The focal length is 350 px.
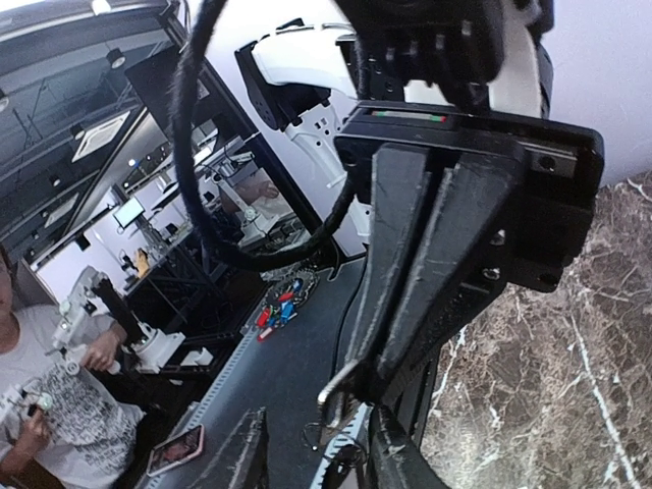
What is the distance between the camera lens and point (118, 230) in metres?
3.205

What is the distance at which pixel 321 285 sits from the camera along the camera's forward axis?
2.610 ft

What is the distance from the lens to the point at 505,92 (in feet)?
0.328

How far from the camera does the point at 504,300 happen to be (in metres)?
0.432

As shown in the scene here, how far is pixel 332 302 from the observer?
0.706m

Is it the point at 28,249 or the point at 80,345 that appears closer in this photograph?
the point at 80,345

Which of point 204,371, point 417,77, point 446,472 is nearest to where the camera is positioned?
point 417,77

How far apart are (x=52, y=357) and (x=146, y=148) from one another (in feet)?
16.246

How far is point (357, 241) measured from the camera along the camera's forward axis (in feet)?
2.617

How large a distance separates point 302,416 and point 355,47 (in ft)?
1.559

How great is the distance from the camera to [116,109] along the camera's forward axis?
4250 millimetres

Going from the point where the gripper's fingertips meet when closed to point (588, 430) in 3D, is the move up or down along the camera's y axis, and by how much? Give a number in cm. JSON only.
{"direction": "down", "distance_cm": 12.0}

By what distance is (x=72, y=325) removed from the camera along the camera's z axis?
28.91 inches

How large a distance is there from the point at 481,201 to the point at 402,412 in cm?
37.3

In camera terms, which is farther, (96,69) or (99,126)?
(99,126)

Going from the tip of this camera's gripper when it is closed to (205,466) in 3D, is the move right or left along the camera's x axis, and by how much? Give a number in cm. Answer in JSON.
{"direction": "left", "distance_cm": 18.7}

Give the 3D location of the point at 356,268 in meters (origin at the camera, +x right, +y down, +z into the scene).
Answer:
(0.088, 0.051, 0.771)

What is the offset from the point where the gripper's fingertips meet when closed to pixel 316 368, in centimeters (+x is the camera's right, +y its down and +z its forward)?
(-0.1, 15.2, 46.4)

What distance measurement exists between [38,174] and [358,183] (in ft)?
17.486

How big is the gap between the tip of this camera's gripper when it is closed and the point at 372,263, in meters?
0.050

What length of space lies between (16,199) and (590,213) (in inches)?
217.12

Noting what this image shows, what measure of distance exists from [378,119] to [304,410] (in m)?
0.469

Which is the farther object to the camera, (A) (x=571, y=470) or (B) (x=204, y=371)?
(B) (x=204, y=371)

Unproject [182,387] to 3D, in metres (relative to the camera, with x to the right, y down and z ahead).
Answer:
(-0.332, 0.354, 0.778)

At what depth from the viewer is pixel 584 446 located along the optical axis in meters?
0.215

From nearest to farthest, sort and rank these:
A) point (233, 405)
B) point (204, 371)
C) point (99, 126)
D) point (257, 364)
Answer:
point (233, 405) → point (257, 364) → point (204, 371) → point (99, 126)

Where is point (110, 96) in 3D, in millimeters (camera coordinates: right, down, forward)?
(-2855, -2067, 3965)
